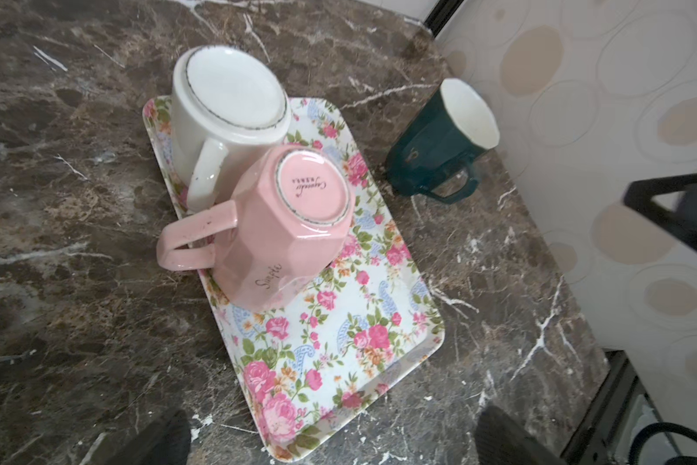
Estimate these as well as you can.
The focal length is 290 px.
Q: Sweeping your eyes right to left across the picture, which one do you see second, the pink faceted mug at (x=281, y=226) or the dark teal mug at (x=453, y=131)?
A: The pink faceted mug.
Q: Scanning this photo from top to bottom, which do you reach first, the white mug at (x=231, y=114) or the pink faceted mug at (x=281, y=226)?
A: The white mug.
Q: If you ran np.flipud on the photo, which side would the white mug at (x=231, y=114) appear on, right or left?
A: Left.
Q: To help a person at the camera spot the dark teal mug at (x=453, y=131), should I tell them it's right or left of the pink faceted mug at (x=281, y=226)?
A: Right.
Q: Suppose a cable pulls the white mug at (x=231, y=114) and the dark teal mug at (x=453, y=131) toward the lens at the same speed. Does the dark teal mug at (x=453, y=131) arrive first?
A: No.
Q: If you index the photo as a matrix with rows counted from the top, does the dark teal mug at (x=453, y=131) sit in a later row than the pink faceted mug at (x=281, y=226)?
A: No.
